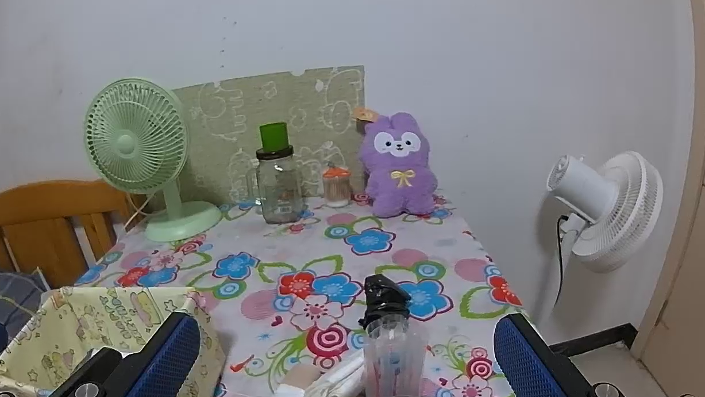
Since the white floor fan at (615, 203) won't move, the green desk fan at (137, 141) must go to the right in the image to meet it.
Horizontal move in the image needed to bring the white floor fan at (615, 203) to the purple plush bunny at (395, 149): left.
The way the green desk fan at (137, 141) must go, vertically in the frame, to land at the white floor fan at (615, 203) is down.
